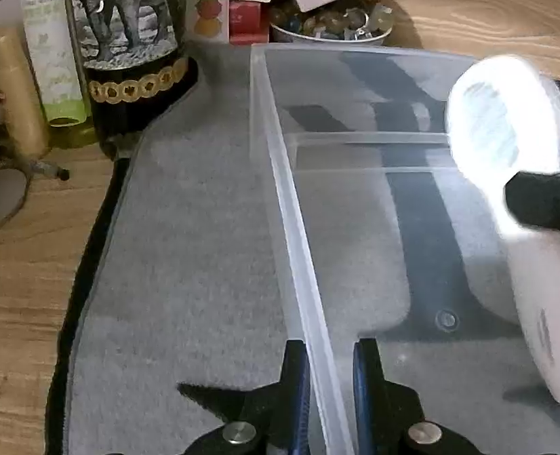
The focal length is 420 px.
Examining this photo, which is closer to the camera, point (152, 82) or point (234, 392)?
point (234, 392)

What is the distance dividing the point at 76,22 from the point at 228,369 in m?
0.199

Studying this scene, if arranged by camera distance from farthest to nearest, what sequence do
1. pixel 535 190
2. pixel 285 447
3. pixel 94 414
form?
pixel 94 414, pixel 535 190, pixel 285 447

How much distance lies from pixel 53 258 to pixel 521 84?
0.244 m

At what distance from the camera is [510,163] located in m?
0.132

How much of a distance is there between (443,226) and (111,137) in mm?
212

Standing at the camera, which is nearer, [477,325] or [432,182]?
[477,325]

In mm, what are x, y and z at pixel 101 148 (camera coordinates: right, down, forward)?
(-126, -55, 269)

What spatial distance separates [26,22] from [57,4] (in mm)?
28

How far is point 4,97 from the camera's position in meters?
0.237

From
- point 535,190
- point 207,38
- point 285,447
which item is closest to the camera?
point 285,447

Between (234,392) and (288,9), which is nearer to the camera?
(234,392)

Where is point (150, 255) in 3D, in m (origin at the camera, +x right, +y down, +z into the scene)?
(-0.066, 0.014, 0.206)

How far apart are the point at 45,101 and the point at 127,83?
88 millimetres

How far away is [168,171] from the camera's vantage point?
239 mm

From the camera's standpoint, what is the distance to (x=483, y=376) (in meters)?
0.164

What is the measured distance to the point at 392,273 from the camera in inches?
7.94

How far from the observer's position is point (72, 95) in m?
0.253

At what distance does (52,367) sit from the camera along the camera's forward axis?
6.76 inches

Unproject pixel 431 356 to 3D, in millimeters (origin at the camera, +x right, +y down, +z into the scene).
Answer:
(67, 58, 172)

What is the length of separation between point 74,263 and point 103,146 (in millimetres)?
89

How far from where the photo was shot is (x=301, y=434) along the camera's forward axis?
0.079 meters

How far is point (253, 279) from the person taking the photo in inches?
7.75
